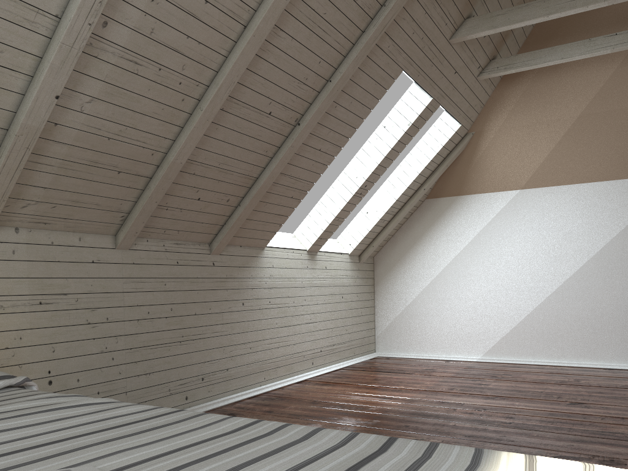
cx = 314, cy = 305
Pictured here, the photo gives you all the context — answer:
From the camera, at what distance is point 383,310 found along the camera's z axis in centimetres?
458

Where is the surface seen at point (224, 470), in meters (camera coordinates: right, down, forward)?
(-0.08, 0.15, 0.50)

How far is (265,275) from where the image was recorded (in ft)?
10.6

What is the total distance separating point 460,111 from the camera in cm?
354

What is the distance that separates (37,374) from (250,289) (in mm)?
1337

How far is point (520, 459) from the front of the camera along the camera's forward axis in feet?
1.73

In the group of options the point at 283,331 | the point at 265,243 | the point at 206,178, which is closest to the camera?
the point at 206,178

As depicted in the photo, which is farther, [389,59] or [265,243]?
[265,243]

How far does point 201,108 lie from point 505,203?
276 cm

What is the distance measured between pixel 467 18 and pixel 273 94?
1.22 meters

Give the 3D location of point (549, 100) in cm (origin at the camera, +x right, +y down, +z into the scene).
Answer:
(154, -134, 353)

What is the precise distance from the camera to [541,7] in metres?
2.57

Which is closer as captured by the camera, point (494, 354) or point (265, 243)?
point (265, 243)

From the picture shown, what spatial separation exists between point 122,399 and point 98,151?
3.38 feet

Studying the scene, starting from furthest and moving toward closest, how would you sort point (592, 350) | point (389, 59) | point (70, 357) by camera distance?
point (592, 350) > point (389, 59) > point (70, 357)

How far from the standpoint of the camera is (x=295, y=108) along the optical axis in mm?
2404

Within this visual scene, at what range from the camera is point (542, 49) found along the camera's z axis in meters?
3.13

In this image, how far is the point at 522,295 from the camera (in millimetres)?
4019

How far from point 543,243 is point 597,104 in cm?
98

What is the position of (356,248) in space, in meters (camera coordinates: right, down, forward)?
(0.33, -0.44, 4.18)

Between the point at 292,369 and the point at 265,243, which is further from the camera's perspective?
the point at 292,369

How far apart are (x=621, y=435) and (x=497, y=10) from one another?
2237 mm

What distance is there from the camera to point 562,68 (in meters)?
3.38
